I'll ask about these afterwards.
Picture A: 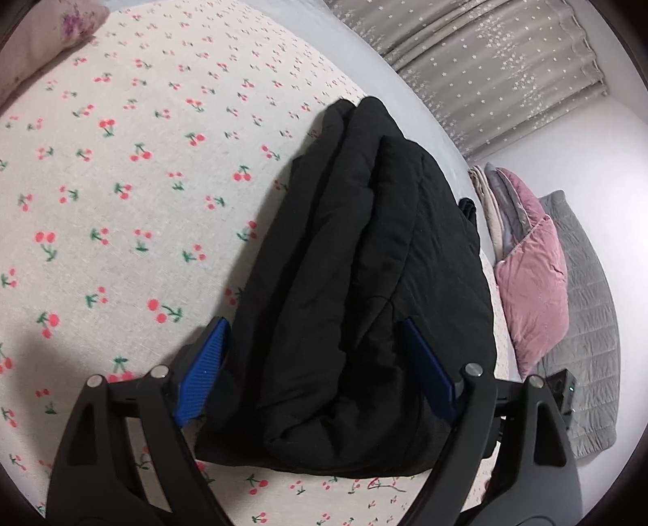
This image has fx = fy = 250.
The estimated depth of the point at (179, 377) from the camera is 6 cm.
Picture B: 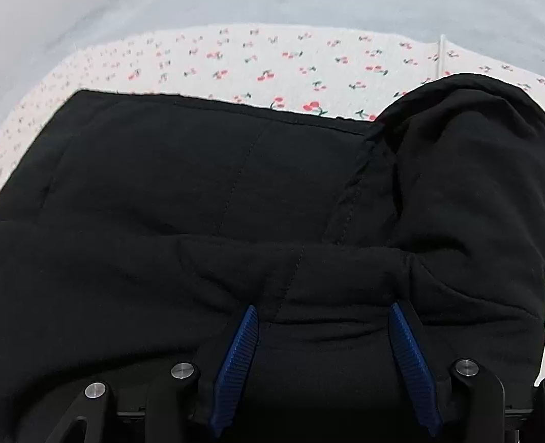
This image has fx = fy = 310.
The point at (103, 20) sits 39 cm from the camera.
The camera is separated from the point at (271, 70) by 20 cm.
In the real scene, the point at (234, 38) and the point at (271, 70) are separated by 7 cm, point to point.
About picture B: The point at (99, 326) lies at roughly 11 cm from the camera.
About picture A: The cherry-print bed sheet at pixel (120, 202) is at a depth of 10 cm.
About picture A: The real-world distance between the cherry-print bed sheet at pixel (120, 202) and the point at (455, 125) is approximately 239 cm.
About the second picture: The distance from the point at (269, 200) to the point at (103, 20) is 50 cm.
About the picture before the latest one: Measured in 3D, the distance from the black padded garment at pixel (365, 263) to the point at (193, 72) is 21 cm.
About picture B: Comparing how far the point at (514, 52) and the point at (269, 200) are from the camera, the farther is the point at (514, 52).
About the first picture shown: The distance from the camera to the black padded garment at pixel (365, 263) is 12 cm.
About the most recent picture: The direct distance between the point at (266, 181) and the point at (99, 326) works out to 10 cm.
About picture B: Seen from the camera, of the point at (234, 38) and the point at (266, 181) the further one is the point at (234, 38).
